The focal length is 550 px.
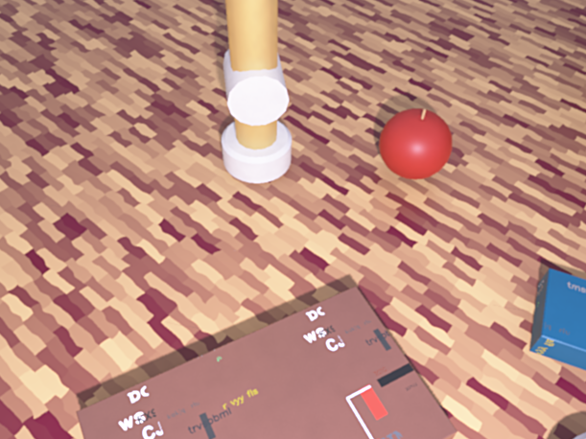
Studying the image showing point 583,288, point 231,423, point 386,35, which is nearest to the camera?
point 231,423

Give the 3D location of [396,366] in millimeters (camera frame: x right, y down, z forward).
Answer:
(75, 107, 397)

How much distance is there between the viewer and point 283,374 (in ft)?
1.282

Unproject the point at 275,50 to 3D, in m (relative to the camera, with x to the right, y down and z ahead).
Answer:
(-0.014, -0.142, 0.460)

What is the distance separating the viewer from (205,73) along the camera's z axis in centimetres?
66.4

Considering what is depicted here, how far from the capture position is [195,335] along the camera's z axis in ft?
1.447

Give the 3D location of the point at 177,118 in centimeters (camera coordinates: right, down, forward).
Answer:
(-12.7, -11.2, 61.0)

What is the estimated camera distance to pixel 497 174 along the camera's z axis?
0.568 metres

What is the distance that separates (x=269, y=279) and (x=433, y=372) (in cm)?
15.6

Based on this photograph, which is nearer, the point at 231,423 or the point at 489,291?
the point at 231,423

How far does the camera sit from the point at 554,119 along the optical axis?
62.8 centimetres

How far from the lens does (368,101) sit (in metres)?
0.639

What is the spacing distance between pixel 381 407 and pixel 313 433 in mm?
51

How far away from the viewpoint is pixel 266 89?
467mm

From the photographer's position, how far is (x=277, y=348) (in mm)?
403

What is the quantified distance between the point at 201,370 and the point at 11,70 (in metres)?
0.473

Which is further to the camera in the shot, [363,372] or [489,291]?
[489,291]

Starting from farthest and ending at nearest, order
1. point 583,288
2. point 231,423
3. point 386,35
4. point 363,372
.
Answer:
point 386,35
point 583,288
point 363,372
point 231,423

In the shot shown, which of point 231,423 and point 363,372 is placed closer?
point 231,423

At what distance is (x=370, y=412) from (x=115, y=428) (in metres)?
0.171

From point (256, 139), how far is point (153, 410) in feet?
0.854

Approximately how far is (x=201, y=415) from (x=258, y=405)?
38mm

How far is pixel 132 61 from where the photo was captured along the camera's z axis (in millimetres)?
674
